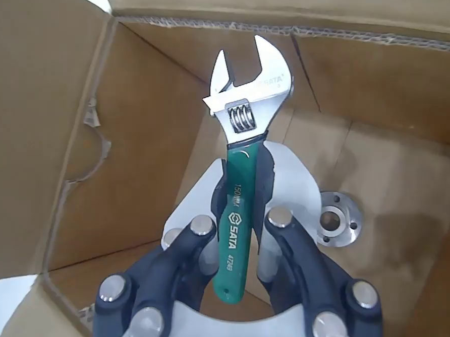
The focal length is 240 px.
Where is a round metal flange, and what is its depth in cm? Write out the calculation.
Position in the image: (336, 223)
Edge pixels: (338, 247), (342, 193)
Apparent span = √((342 - 338)² + (247 - 193)²) = 54 px
Actual span ≈ 5.4 cm
Depth = focal length × actual span / apparent span = 240 × 5.4 / 54 = 24.0 cm
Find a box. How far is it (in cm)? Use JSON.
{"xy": [5, 107], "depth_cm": 15.0}
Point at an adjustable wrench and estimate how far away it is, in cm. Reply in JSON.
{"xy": [245, 107], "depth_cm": 12.3}
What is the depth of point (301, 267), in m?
0.072
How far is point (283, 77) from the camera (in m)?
0.119
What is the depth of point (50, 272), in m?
0.204
